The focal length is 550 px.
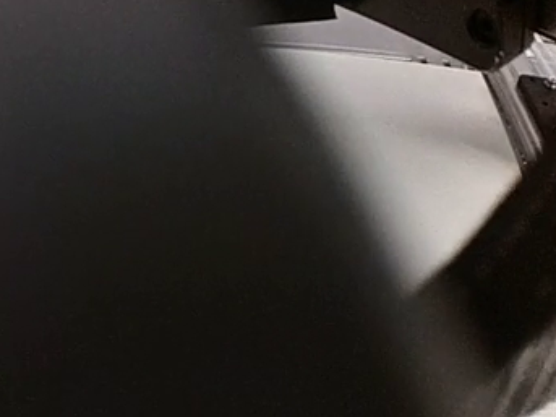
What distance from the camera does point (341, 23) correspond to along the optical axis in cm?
57.7

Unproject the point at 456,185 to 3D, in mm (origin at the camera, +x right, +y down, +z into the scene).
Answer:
(148, -19, 441)

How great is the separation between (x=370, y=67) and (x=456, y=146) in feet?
0.43

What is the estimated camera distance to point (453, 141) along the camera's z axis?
47.7 cm

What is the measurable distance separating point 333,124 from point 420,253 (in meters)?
0.15

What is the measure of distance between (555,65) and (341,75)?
0.26m

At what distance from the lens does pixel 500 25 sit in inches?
3.94

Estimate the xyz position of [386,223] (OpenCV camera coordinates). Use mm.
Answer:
(81, 10, 406)

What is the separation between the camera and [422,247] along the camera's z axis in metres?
0.39

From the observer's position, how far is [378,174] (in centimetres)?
44.0

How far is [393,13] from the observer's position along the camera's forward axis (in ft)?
0.41

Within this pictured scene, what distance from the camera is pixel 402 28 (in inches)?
4.90

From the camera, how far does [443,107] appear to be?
1.680ft

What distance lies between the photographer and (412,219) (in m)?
0.41

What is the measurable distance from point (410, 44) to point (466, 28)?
1.654 ft

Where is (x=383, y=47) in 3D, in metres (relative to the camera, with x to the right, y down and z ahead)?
(0.118, -0.173, 0.581)
